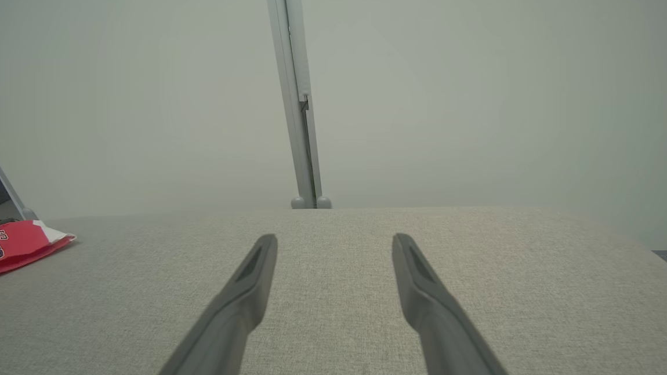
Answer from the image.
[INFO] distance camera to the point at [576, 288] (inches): 10.2
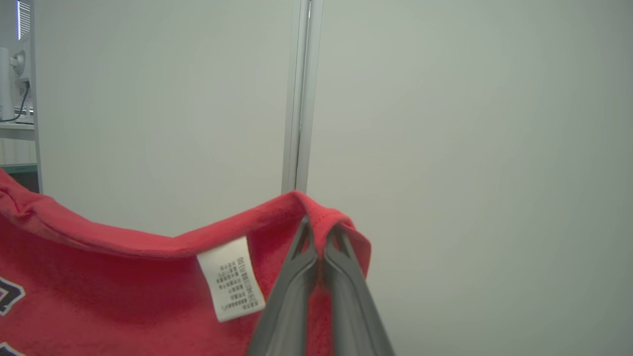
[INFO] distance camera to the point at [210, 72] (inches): 26.5
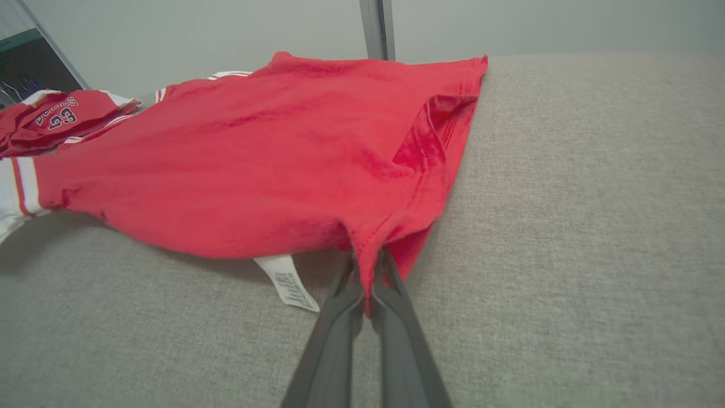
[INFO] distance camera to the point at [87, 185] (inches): 8.3
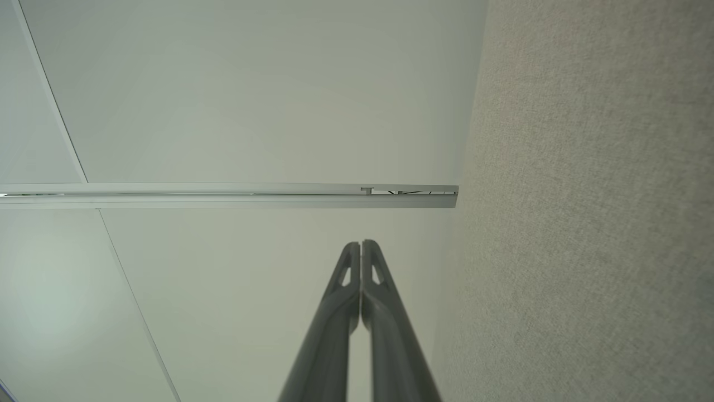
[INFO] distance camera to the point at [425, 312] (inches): 35.4
